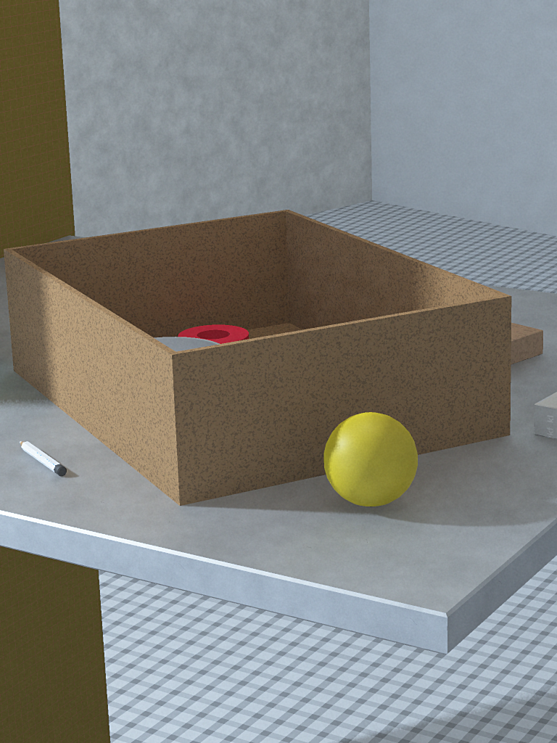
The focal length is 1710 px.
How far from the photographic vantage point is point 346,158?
6206 mm

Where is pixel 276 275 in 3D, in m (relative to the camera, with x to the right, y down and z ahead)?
(-0.002, -0.098, 1.735)

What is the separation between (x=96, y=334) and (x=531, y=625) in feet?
5.640

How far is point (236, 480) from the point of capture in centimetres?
131.3

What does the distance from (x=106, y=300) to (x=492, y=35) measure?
4.282 meters

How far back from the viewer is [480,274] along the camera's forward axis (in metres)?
5.246

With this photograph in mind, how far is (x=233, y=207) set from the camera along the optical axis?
5.901m

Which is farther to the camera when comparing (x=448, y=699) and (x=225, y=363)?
(x=448, y=699)

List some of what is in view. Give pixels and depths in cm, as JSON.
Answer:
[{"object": "ball", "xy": [370, 459], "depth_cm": 124.3}]

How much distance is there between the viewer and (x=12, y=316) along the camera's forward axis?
63.47 inches

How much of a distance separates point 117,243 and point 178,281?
3.03 inches

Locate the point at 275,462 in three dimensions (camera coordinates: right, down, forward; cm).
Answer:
(-0.3, 7.1, 132.5)

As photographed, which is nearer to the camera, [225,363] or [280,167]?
[225,363]

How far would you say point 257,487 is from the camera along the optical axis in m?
1.323

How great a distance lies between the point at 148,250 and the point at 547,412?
0.459 metres

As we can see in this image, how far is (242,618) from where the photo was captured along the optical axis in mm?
3011

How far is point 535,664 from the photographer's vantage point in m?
2.810

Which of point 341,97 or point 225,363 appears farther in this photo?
point 341,97
